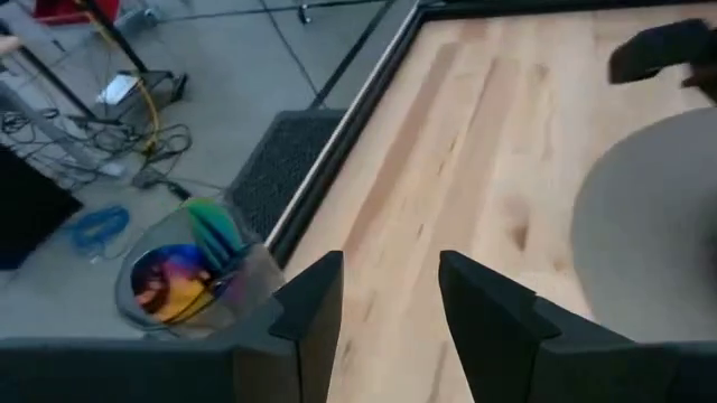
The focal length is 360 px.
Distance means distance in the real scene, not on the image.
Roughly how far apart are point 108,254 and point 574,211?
196.8 cm

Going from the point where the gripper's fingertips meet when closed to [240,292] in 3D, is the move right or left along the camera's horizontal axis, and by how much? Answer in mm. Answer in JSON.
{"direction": "left", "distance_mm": 81}

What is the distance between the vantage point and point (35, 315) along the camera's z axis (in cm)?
158.9

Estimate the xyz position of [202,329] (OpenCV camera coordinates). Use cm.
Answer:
(-9.2, 7.2, 20.8)

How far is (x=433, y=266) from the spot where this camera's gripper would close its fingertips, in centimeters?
24.9

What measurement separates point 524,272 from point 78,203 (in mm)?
2409

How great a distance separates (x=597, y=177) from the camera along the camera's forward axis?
1.191 ft

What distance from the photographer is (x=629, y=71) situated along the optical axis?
10.26 inches

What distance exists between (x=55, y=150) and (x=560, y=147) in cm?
261.4

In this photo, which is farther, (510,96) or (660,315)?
(510,96)

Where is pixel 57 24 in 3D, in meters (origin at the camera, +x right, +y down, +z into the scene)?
(-2.669, -1.596, 3.158)

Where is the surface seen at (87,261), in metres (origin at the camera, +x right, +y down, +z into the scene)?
(-1.308, 0.267, 1.717)

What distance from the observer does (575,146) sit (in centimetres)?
39.5

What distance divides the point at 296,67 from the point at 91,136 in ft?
4.488

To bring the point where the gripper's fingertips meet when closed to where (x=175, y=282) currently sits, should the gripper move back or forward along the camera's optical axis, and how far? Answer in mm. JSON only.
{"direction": "forward", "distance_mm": 86}

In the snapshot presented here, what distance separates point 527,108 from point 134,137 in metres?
2.497

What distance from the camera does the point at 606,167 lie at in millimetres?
368

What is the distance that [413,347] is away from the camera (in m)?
0.306

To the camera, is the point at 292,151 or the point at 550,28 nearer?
the point at 550,28

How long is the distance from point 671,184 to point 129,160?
2.489 m

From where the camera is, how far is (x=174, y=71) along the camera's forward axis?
2787mm

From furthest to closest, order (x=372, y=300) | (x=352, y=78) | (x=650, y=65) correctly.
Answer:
1. (x=352, y=78)
2. (x=372, y=300)
3. (x=650, y=65)

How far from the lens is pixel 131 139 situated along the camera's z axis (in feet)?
7.491

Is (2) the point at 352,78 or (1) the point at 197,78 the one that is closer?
(2) the point at 352,78

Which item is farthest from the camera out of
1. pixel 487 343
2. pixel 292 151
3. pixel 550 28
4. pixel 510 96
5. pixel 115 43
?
pixel 115 43

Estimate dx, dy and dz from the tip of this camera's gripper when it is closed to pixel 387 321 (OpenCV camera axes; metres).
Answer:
(0.013, 0.085, 0.216)

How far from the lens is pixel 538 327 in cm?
6.2
